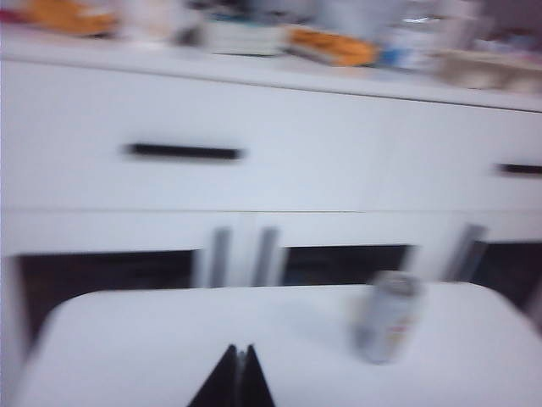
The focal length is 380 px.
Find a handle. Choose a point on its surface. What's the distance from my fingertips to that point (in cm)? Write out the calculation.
Where the fingertips would meet: pixel (240, 358), depth: about 9.5 cm
Handle: pixel (158, 150), depth: about 50.5 cm
Forward = object depth - fingertip depth = 50.5 - 9.5 = 41.0 cm
Right of the fingertips: about -14.7 cm
Down from the fingertips: about -10.9 cm
Straight-line distance = sqrt(forward^2 + right^2 + down^2) = sqrt(41.0^2 + (-14.7)^2 + (-10.9)^2) = 44.9 cm
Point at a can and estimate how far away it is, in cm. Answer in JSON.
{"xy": [394, 300], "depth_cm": 46.3}
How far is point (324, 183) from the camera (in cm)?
60.6
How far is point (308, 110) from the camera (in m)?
0.539
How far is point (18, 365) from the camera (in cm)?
64.1
